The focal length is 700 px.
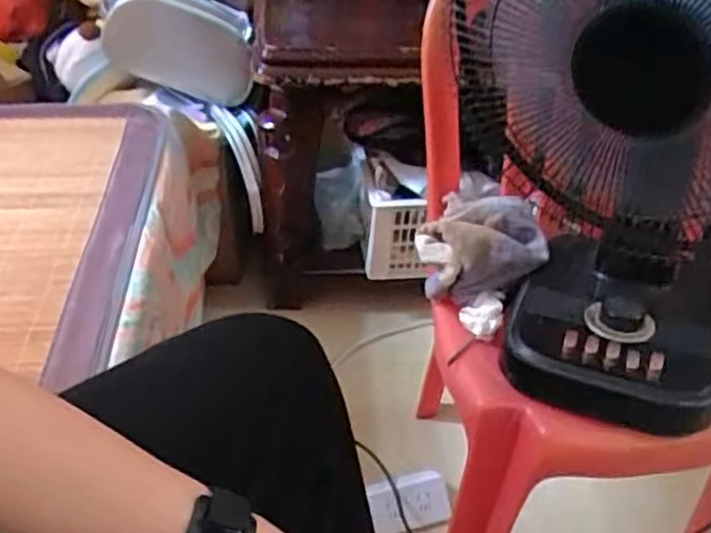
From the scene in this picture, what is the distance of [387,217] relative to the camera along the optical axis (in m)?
1.055

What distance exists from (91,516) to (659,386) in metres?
0.458

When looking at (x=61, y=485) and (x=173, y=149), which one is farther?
(x=173, y=149)

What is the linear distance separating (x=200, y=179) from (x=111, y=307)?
1.345 feet

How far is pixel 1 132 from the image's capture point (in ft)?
2.973

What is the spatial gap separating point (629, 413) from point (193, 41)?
745 millimetres

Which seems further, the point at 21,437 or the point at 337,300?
the point at 337,300

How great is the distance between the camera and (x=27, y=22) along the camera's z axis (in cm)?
112.0

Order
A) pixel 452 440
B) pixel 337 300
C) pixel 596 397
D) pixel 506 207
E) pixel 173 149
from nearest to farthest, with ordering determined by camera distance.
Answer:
1. pixel 596 397
2. pixel 506 207
3. pixel 173 149
4. pixel 452 440
5. pixel 337 300

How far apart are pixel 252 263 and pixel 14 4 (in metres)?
0.544

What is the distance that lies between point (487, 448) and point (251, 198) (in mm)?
523

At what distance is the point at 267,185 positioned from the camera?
1.039m

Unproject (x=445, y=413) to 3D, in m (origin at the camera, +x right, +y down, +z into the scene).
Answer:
(0.128, 0.216, 1.006)

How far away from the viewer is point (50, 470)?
34.4 cm

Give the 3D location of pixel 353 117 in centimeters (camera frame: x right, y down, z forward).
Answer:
(-0.6, -23.3, 115.0)

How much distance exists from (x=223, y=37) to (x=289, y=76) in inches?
4.82

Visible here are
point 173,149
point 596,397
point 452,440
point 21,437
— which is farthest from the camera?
point 452,440

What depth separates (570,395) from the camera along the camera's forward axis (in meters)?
0.622

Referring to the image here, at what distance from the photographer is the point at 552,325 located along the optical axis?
66.6 cm

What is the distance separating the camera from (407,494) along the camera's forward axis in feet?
2.839

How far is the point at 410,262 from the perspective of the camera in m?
1.111

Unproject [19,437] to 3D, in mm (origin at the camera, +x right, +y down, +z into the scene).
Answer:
(-169, 87, 340)

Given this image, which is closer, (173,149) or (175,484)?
(175,484)
